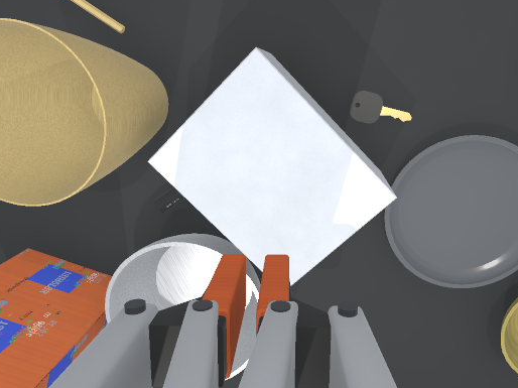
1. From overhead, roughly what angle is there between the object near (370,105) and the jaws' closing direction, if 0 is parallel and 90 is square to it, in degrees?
13 deg.
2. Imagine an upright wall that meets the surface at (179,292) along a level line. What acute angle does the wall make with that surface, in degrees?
90 deg.
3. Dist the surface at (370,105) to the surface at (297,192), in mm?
107 millimeters.
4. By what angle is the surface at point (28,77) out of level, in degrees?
83 deg.
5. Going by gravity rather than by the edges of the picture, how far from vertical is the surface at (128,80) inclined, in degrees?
6 deg.
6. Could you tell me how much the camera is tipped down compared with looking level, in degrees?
71 deg.
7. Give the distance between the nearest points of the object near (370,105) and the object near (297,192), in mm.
13 millimeters.
